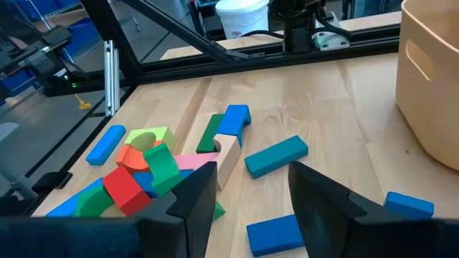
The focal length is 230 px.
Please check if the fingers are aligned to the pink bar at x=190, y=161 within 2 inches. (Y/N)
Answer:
N
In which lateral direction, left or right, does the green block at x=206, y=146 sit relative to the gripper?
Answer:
left
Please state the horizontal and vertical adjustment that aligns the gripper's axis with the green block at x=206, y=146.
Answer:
1.7 inches left and 2.8 inches down
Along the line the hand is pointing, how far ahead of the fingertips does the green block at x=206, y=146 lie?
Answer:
approximately 7.1 inches
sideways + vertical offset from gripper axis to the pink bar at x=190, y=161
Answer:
2.4 inches left and 3.3 inches down
